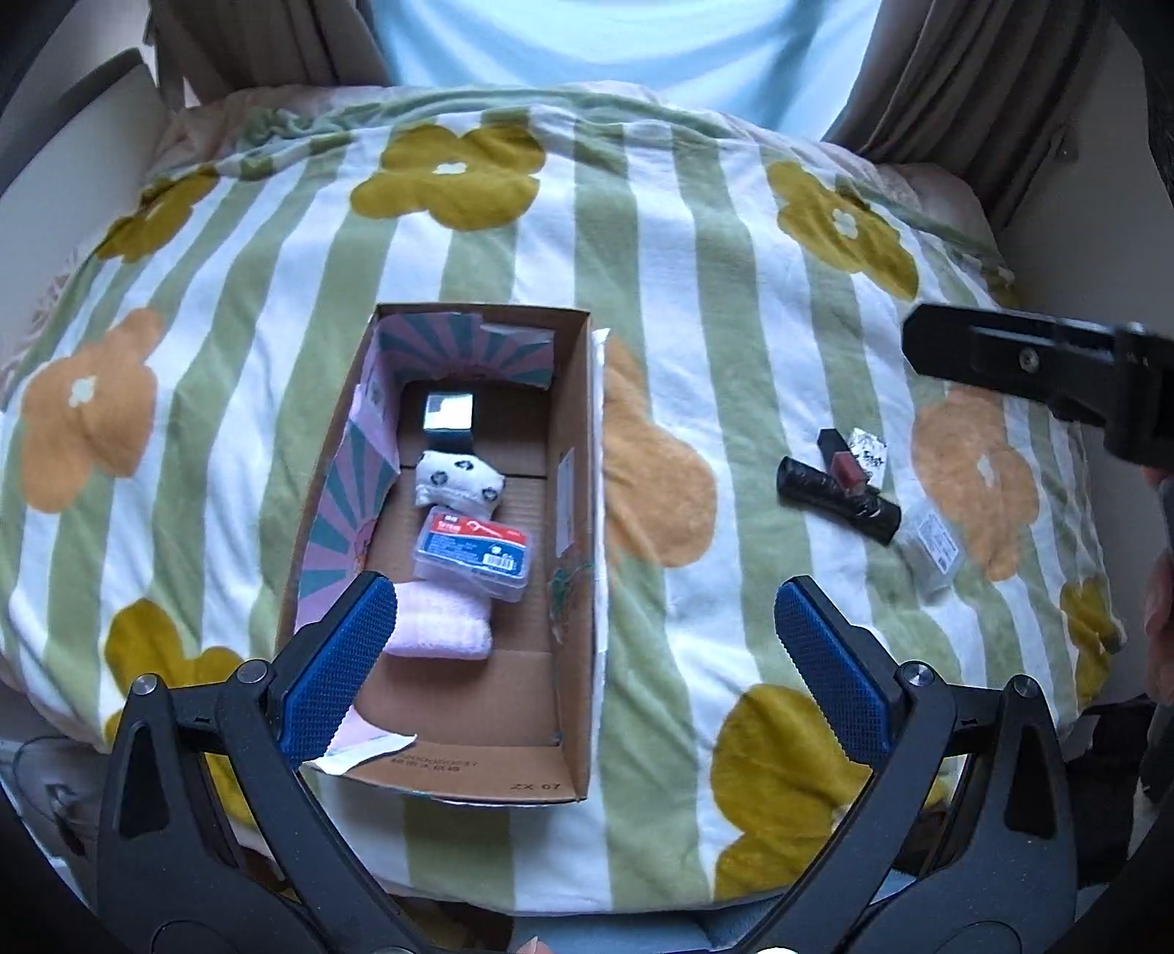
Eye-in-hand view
Question: Can you tell me whether the open cardboard box at pixel (575, 514) or the black tube at pixel (836, 500) is closer to the camera?
A. the open cardboard box B. the black tube
Answer: A

Question: For my depth test, please say which of the small black-and-white patterned packet at pixel (867, 449) and the small dark-blue box at pixel (447, 413) is the farther object.
A. the small black-and-white patterned packet B. the small dark-blue box
Answer: A

Question: How long is the red-and-blue label at pixel (472, 555) physically?
A. 34 millimetres B. 69 millimetres C. 17 millimetres D. 139 millimetres
Answer: B

Question: What's the distance to the pink towel roll at pixel (439, 635) from the camera position?
A. 113 millimetres B. 73 millimetres C. 264 millimetres D. 172 millimetres
Answer: C

